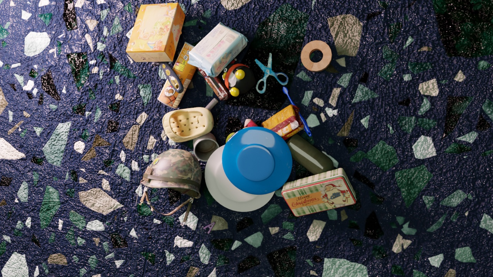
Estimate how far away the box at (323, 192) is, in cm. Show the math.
Opposite edges: (285, 201), (350, 184)
True span parallel to the image plane ~ 20.7 cm
Span in the image = sqrt((350 - 285)**2 + (201 - 184)**2) = 67 px
Focal length ~ 350 px
Depth = focal length * true span / span in the image = 350 * 20.7 / 67 = 108.1 cm
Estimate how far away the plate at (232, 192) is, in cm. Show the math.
Opposite edges: (210, 155), (265, 204)
True span parallel to the image plane ~ 24.0 cm
Span in the image = sqrt((265 - 210)**2 + (204 - 155)**2) = 74 px
Depth = focal length * true span / span in the image = 350 * 24.0 / 74 = 113.5 cm
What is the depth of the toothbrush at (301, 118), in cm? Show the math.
Opposite edges: (283, 86), (311, 136)
True span parallel to the image plane ~ 18.4 cm
Span in the image = sqrt((311 - 283)**2 + (136 - 86)**2) = 57 px
Depth = focal length * true span / span in the image = 350 * 18.4 / 57 = 113.0 cm
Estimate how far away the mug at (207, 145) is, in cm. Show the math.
Opposite edges: (193, 154), (217, 142)
True span parallel to the image plane ~ 8.9 cm
Span in the image = sqrt((217 - 193)**2 + (154 - 142)**2) = 27 px
Depth = focal length * true span / span in the image = 350 * 8.9 / 27 = 115.4 cm
